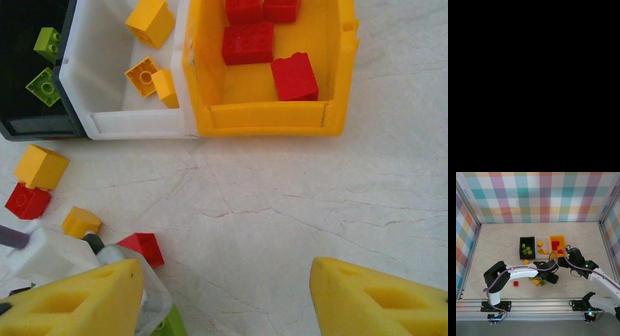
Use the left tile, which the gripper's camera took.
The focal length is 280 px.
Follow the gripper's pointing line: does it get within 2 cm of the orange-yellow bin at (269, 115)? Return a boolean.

False

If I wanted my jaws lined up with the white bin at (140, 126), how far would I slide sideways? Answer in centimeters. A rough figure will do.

Roughly 8 cm to the left.

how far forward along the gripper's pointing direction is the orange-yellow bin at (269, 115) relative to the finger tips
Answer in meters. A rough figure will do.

Looks like 0.15 m.

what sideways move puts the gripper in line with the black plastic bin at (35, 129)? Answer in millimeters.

From here, 208 mm to the left.

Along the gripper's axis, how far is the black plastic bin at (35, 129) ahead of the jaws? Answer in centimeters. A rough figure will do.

Looks like 22 cm.

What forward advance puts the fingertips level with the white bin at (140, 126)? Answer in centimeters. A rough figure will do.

18 cm along the approach axis.

